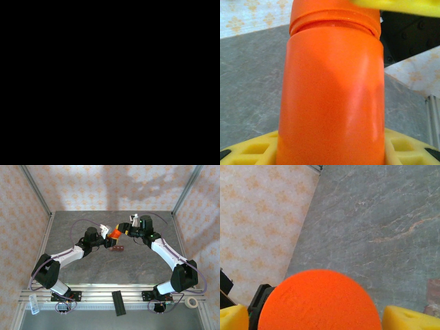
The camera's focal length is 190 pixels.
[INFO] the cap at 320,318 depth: 8.4 cm.
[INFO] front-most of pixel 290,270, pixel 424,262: Pixel 424,262.
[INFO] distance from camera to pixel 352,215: 50.8 cm.
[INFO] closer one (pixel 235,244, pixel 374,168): Pixel 374,168.
